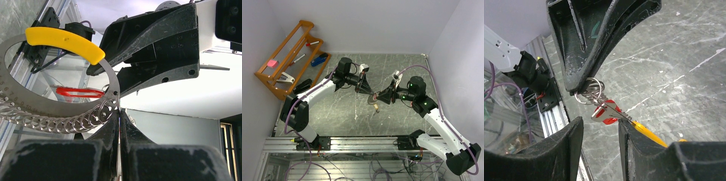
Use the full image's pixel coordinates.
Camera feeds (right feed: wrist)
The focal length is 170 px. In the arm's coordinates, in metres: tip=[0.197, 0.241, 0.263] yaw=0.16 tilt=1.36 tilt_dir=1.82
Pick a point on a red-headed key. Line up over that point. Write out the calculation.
Red-headed key: pixel (605, 112)
Where the gripper would land: (651, 155)
Offset right in the image ≈ 0.000 m
Offset up in the image ≈ 0.007 m
Image right, in the arm's axes = (cos(yaw), sin(yaw)) = (cos(0.16), sin(0.16)) = (0.987, 0.159)
Image up, in the arm's axes = (-sin(yaw), cos(yaw)) = (-0.159, 0.987)
Move = offset right · image right + offset up · image up = 0.000 · (0.987, 0.159) + 0.007 · (-0.159, 0.987) = (-0.001, 0.007) m
New position = tip + move = (0.197, 0.241) + (-0.001, 0.007) = (0.196, 0.248) m
Distance to move = √((-0.001)² + 0.007²) = 0.007 m
Lined up before moving (within 0.02 m)? 0.007 < 0.02, so yes
